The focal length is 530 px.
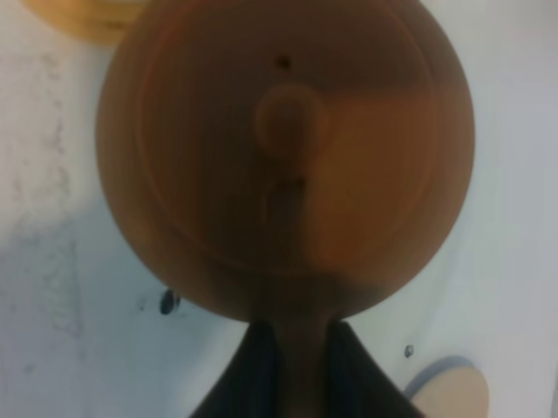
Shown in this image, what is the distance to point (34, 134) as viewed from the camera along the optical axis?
0.170 meters

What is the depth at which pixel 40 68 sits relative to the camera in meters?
0.167

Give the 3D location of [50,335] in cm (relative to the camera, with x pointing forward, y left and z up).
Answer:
(19.0, 8.2, -4.4)

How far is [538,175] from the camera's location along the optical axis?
0.361 m

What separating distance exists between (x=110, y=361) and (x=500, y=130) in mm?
254

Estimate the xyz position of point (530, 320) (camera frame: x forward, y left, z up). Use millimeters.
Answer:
(406, -189, -84)

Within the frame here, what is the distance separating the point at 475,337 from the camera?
0.364 meters

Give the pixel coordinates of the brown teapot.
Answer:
(289, 156)

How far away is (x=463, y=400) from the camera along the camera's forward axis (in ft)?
1.148

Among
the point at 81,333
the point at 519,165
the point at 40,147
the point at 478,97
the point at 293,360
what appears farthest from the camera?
the point at 519,165

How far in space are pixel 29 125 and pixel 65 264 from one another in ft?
0.161

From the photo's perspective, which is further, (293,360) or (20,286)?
(20,286)

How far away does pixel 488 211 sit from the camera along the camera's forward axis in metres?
0.337

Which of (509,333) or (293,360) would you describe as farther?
(509,333)

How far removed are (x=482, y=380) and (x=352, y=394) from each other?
0.315 metres

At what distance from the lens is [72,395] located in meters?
0.201

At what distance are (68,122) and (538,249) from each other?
0.336 m

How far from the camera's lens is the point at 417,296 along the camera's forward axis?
31.4cm
